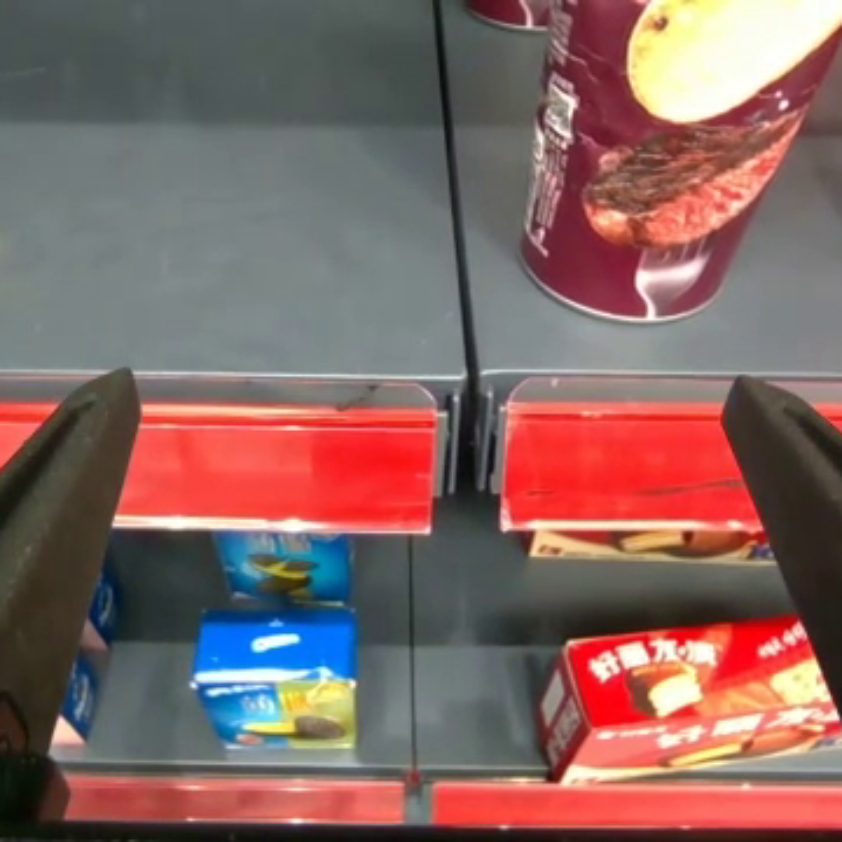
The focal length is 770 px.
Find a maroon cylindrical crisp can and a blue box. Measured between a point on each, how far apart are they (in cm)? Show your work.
Maroon cylindrical crisp can: pixel (679, 78), depth ≈ 17.5 cm
Blue box: pixel (274, 656), depth ≈ 44.8 cm
Gap across the image ≈ 25.4 cm
Depth gap = 44.8 − 17.5 = 27.3 cm
Total distance = √(gap across the image² + depth gap²) = √(25.4² + 27.3²) = 37.3 cm
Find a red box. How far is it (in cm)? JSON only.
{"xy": [674, 700], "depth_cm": 45.6}
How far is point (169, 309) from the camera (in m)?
0.238
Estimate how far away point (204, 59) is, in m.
0.334
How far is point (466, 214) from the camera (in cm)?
26.5
